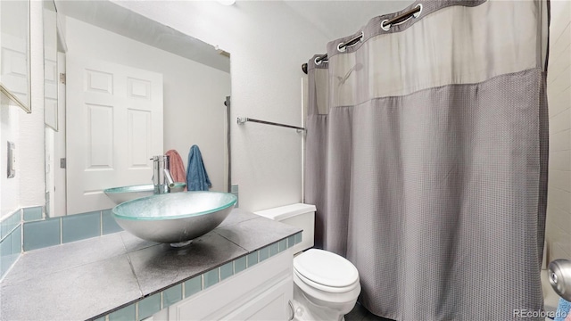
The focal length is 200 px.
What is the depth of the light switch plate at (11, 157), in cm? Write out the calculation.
Edge pixels: (11, 141), (11, 178)
Real size ≈ 11.4 cm
Apparent size = 178 − 141 = 37 px
Distance from the camera = focal length × real size ÷ apparent size = 200 × 11.4 ÷ 37 = 61.6 cm
